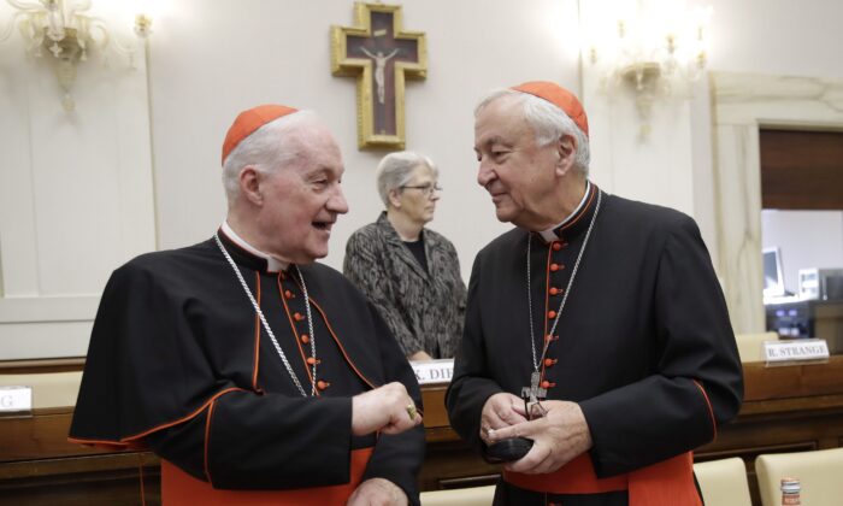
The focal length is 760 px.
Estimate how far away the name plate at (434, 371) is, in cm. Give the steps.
Endpoints: (410, 364), (454, 362)
Real size ≈ 15.3 cm
Apparent size = √((454 − 410)² + (364 − 362)²) = 44 px
Distance from the camera = focal length × real size ÷ apparent size = 760 × 15.3 ÷ 44 = 264.3 cm
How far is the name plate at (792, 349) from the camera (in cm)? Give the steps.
Endpoints: (763, 352), (828, 348)
Real size ≈ 25.1 cm
Apparent size = √((828 − 763)² + (352 − 348)²) = 65 px
Distance from the camera = focal length × real size ÷ apparent size = 760 × 25.1 ÷ 65 = 293.5 cm
